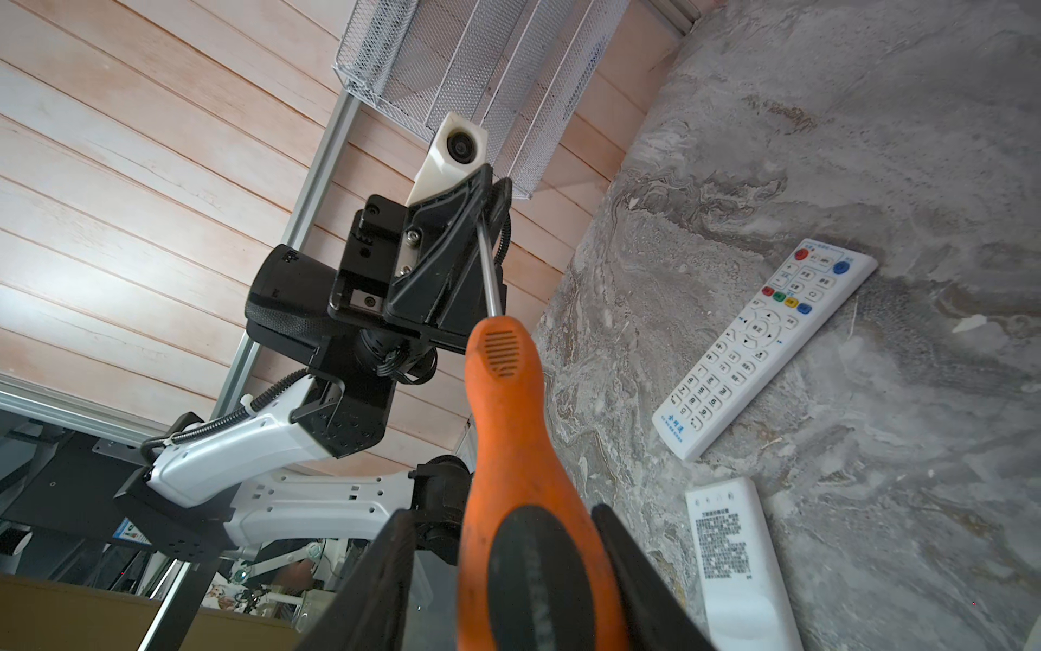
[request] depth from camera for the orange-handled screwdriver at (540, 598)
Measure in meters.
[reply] 0.055
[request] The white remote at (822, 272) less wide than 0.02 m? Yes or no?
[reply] no
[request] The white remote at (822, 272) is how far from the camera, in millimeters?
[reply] 255
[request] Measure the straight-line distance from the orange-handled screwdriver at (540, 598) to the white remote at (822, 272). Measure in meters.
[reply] 0.308
